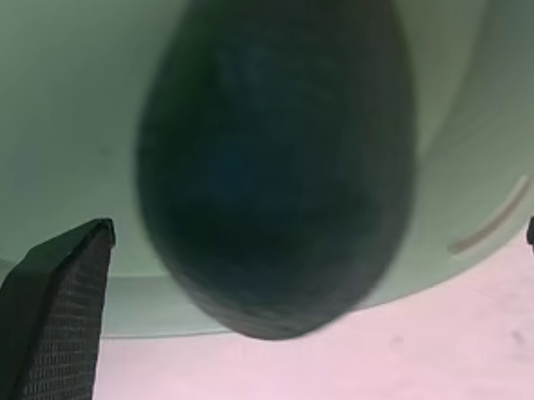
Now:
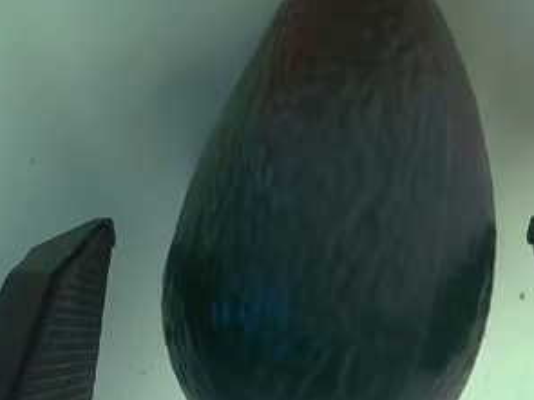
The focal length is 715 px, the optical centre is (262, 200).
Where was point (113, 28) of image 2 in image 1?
out of view
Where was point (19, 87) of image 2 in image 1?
out of view
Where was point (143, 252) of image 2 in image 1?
out of view
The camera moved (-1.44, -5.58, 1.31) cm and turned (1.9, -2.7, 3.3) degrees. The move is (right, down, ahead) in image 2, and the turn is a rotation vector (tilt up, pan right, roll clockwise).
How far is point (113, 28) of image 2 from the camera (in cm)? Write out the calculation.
Same point in image 1: out of view, so can't triangulate
Depth ≈ 14.3 cm
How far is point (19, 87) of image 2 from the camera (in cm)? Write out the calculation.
Same point in image 1: out of view, so can't triangulate
Depth ≈ 14.4 cm
